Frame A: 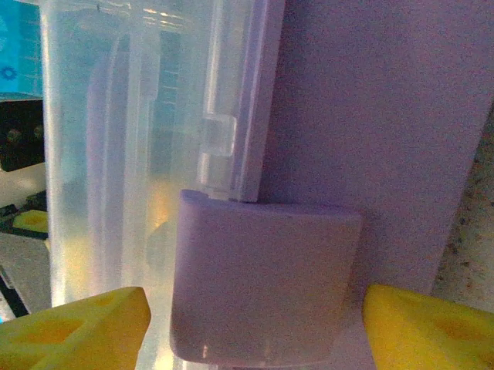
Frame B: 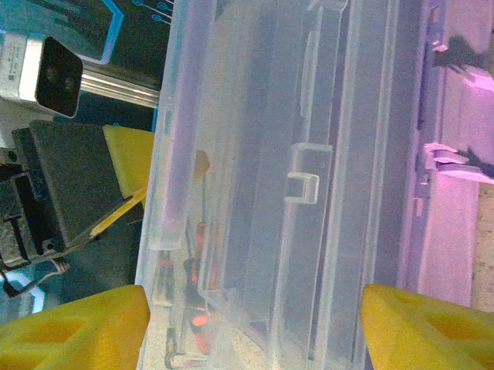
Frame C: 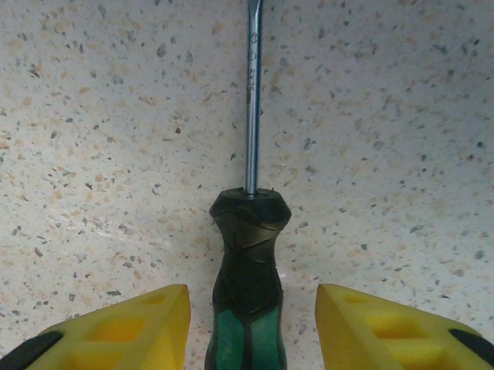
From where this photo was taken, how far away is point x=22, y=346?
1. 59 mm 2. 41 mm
1
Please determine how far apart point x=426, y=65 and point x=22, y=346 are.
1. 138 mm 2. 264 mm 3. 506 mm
1
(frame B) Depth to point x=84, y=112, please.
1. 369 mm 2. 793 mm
2
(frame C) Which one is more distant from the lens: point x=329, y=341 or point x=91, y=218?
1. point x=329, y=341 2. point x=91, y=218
2
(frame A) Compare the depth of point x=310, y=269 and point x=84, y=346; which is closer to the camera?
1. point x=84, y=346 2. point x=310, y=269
1
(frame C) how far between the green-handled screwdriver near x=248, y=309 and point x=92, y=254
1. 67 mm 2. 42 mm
1
